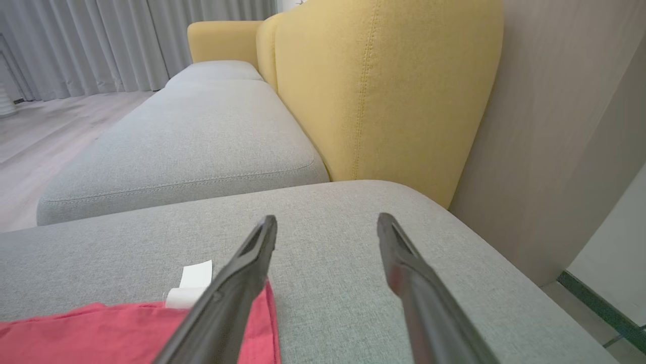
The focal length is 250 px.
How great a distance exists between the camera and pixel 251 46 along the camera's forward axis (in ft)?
7.218

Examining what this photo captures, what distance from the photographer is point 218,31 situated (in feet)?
6.904

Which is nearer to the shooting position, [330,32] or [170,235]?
[170,235]

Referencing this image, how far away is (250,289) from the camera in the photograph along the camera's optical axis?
7.7 centimetres

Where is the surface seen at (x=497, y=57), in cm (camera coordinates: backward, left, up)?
(-43.4, -31.4, 26.0)

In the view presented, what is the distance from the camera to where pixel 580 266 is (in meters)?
0.601

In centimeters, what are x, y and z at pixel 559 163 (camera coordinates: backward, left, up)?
(-40.9, -40.3, 6.7)

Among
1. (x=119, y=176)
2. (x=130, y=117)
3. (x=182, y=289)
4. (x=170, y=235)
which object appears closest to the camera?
(x=182, y=289)

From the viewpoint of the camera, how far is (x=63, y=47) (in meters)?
2.457

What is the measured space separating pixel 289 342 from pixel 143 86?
3662 millimetres

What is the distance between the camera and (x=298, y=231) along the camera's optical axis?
276 mm

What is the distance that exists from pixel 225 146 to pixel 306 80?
31.7cm

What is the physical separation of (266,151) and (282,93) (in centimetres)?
74.1

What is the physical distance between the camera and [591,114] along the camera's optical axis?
354 millimetres

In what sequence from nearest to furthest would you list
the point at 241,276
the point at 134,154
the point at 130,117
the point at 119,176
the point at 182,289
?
the point at 241,276
the point at 182,289
the point at 119,176
the point at 134,154
the point at 130,117

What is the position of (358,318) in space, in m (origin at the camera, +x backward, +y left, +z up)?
(-0.192, -0.027, -0.090)

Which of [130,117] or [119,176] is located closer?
[119,176]

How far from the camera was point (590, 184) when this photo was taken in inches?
16.89

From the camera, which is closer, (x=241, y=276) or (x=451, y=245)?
(x=241, y=276)

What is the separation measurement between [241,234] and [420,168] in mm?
400

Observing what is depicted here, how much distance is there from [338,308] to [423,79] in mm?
397

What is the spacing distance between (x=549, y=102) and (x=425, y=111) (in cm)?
20.2

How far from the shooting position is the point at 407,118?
1.473 feet
